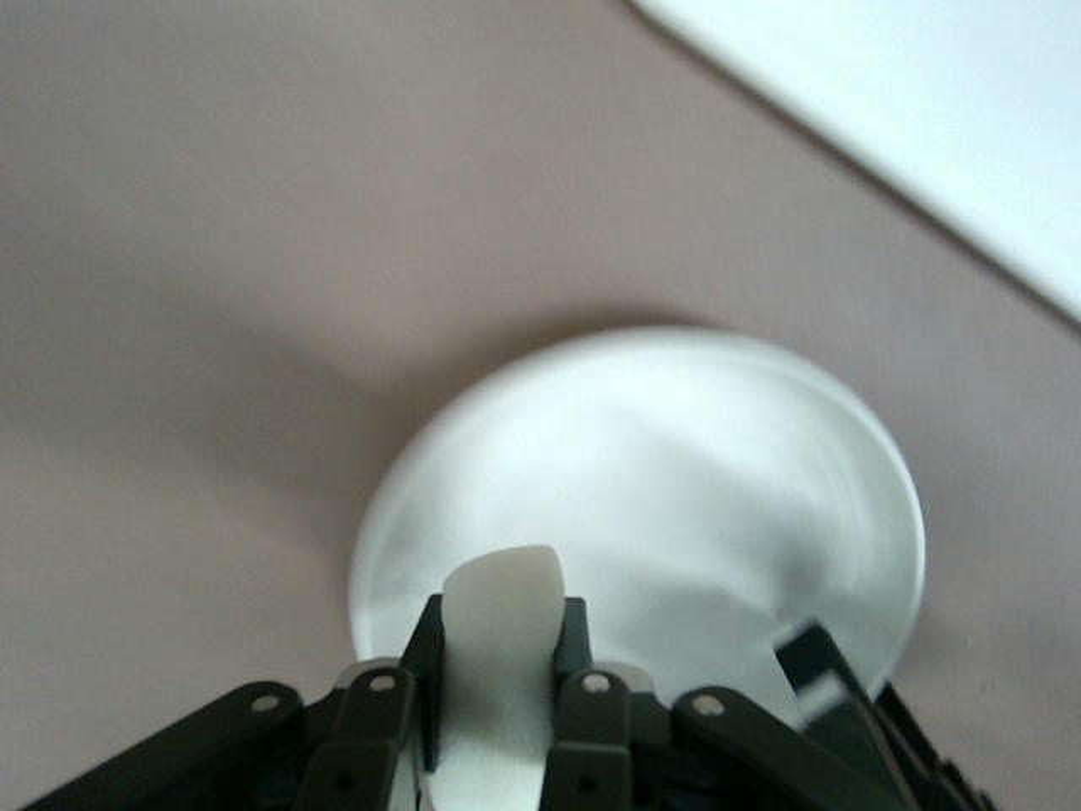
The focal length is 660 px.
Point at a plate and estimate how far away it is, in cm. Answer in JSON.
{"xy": [722, 499], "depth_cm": 23.6}
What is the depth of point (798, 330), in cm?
22.3
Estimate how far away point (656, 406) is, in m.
0.216
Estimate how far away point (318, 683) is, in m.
0.253
